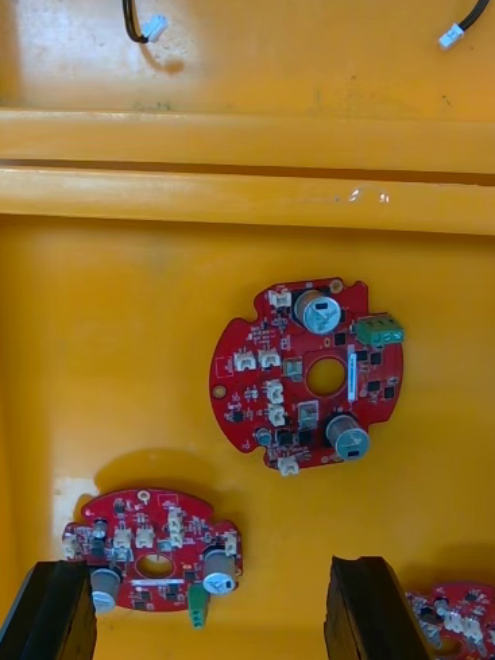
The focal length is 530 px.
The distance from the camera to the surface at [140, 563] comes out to 28 cm.
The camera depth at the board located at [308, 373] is 25 cm.
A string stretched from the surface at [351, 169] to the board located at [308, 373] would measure 10 cm.
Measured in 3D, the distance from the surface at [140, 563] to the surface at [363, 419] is 14 cm.
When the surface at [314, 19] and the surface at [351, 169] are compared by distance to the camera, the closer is the surface at [351, 169].
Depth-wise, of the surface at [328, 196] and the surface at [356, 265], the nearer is the surface at [328, 196].
